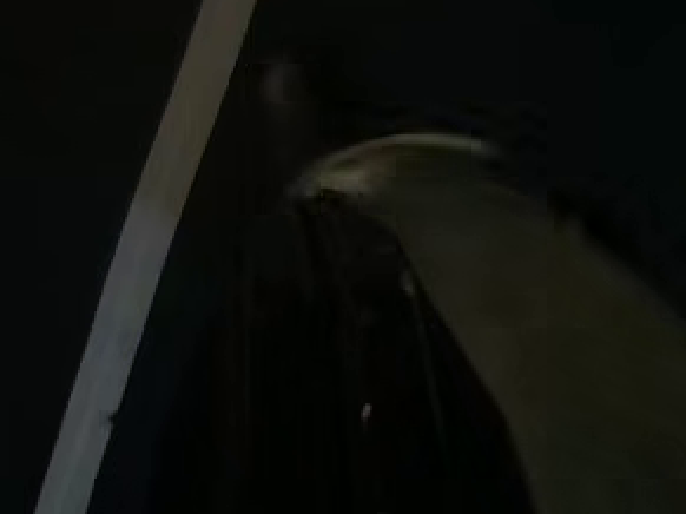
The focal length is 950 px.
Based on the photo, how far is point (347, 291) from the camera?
8.5 cm

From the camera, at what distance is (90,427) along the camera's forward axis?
0.59m

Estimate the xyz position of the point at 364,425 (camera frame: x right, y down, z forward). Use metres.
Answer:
(0.001, 0.013, 0.074)

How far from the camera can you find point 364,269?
0.289 ft

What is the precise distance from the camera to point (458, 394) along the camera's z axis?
0.258 feet

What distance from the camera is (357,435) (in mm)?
73

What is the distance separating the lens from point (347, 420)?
74 mm

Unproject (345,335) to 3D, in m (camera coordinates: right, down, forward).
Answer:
(0.000, 0.006, 0.080)

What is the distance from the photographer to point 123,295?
1.910 feet

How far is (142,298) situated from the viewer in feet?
1.92

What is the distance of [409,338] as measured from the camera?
8.2 centimetres

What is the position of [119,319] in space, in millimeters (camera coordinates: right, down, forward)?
(-139, 39, 584)
